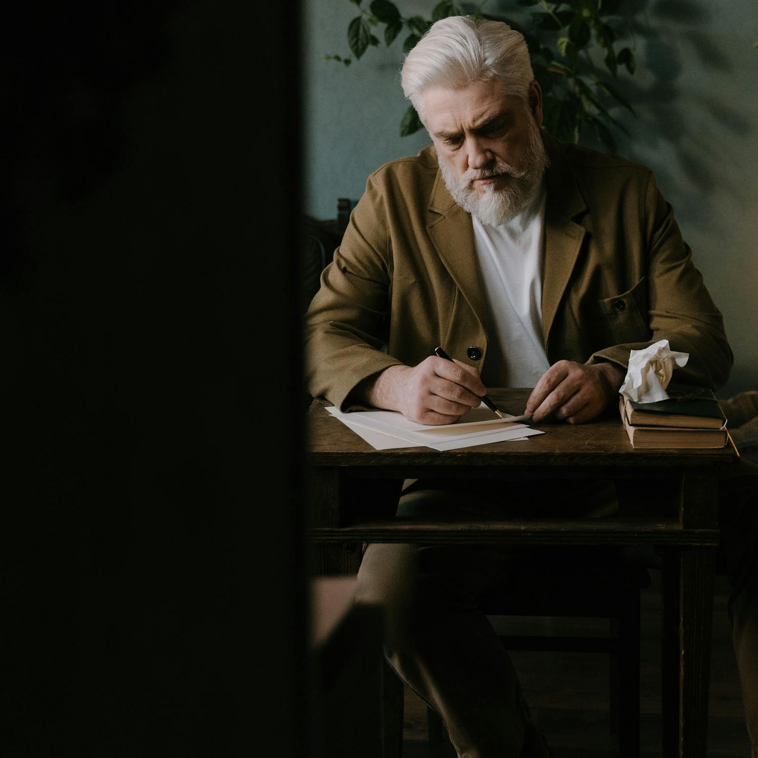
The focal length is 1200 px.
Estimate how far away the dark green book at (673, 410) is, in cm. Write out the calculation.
Opposite edges: (624, 412), (722, 412)
True size ≈ 13.7 cm
Size in pixels = 722 − 624 = 98 px
Distance from the camera = focal length × true size ÷ size in pixels = 1200 × 13.7 ÷ 98 = 167.8 cm
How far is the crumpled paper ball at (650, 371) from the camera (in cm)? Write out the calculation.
Opposite edges: (666, 339), (635, 402)
True size ≈ 10.2 cm
Size in pixels = √((666 − 635)² + (402 − 339)²) = 70 px
Distance from the camera = focal length × true size ÷ size in pixels = 1200 × 10.2 ÷ 70 = 174.9 cm
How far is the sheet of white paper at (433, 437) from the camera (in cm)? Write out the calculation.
Opposite edges: (339, 421), (542, 433)
True size ≈ 29.2 cm
Size in pixels = √((542 − 339)² + (433 − 421)²) = 203 px
Distance from the camera = focal length × true size ÷ size in pixels = 1200 × 29.2 ÷ 203 = 172.6 cm
